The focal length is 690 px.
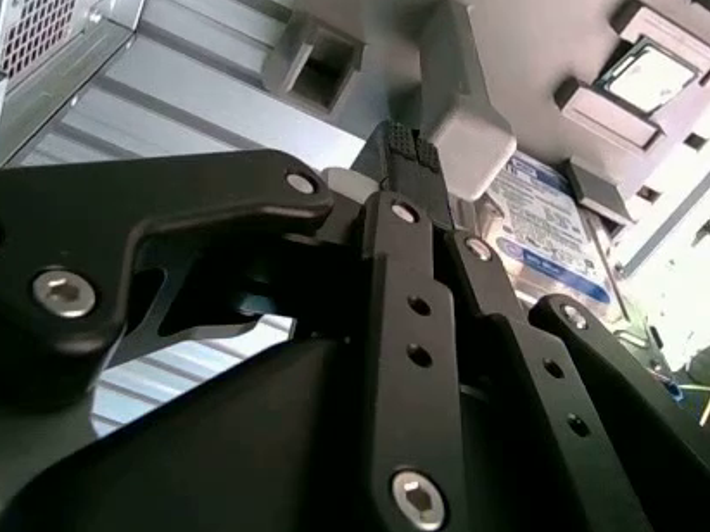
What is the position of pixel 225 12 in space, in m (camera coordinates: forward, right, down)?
(0.346, -0.067, -0.131)

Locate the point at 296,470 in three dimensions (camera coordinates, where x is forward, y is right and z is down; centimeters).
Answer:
(7.2, -0.6, 2.1)

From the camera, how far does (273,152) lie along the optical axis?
11.9 centimetres

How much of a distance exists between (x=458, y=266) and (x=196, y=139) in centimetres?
30.0

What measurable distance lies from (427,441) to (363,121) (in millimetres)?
318

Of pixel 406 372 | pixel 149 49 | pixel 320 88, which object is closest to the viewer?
pixel 406 372

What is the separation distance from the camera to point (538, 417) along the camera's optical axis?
0.286 feet

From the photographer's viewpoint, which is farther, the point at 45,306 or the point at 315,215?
the point at 315,215

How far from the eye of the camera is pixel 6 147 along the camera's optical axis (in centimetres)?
23.7

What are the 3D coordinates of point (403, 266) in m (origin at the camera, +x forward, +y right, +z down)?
(0.103, 0.007, 0.000)

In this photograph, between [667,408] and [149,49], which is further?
[149,49]

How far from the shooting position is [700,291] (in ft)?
4.776

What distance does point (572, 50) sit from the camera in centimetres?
34.3

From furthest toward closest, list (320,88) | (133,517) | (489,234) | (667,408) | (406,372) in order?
(320,88)
(489,234)
(667,408)
(406,372)
(133,517)

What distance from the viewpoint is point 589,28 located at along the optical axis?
0.335m

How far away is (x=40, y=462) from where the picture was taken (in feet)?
0.226

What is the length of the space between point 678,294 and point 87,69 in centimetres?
143.2

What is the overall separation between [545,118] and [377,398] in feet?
1.058

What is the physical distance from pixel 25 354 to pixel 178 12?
0.318 m

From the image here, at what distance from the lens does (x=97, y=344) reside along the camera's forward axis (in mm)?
70

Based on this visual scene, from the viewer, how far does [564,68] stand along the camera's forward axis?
0.348 m

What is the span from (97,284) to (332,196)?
0.061m
